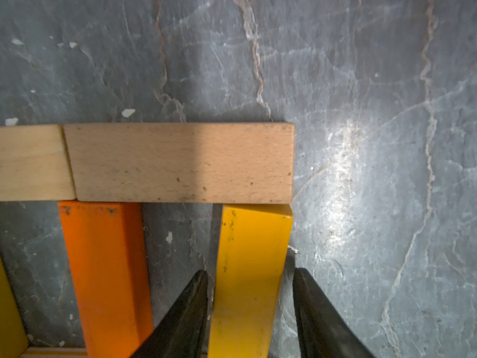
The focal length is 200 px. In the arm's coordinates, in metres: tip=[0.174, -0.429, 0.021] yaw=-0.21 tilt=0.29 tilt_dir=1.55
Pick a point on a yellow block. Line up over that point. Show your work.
Yellow block: at (253, 236)
Where the gripper would land: (250, 284)
Gap right in the picture ≈ 0.001 m
Gap up in the picture ≈ 0.028 m
Picture right, in the arm's axes = (cos(yaw), sin(yaw)) = (cos(-0.21), sin(-0.21)) = (0.978, -0.208)
Picture up, in the arm's axes = (-sin(yaw), cos(yaw)) = (0.208, 0.978)
Move = gap right × picture right + gap up × picture up = 0.001 × (0.978, -0.208) + 0.028 × (0.208, 0.978) = (0.007, 0.027) m
Target = tip + move = (0.174, -0.429) + (0.007, 0.027) = (0.181, -0.402) m
Length of the move = √(0.007² + 0.027²) = 0.028 m
Lined up to begin with (within 0.02 m)? 0.028 ≥ 0.02, so no
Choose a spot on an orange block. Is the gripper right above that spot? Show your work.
Orange block: at (104, 263)
Where the gripper would land: (250, 284)
Gap right in the picture ≈ -0.066 m
Gap up in the picture ≈ 0.012 m
Picture right, in the arm's axes = (cos(yaw), sin(yaw)) = (cos(-0.21), sin(-0.21)) = (0.978, -0.208)
Picture up, in the arm's axes = (-sin(yaw), cos(yaw)) = (0.208, 0.978)
Move = gap right × picture right + gap up × picture up = -0.066 × (0.978, -0.208) + 0.012 × (0.208, 0.978) = (-0.062, 0.025) m
Target = tip + move = (0.174, -0.429) + (-0.062, 0.025) = (0.112, -0.404) m
Length of the move = √((-0.062)² + 0.025²) = 0.067 m
Lined up (within 0.02 m)? 0.067 ≥ 0.02, so no
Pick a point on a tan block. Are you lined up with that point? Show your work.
Tan block: at (182, 161)
Where the gripper would land: (250, 284)
Gap right in the picture ≈ -0.027 m
Gap up in the picture ≈ 0.056 m
Picture right, in the arm's axes = (cos(yaw), sin(yaw)) = (cos(-0.21), sin(-0.21)) = (0.978, -0.208)
Picture up, in the arm's axes = (-sin(yaw), cos(yaw)) = (0.208, 0.978)
Move = gap right × picture right + gap up × picture up = -0.027 × (0.978, -0.208) + 0.056 × (0.208, 0.978) = (-0.015, 0.060) m
Target = tip + move = (0.174, -0.429) + (-0.015, 0.060) = (0.159, -0.369) m
Length of the move = √((-0.015)² + 0.060²) = 0.062 m
Lined up (within 0.02 m)? 0.062 ≥ 0.02, so no
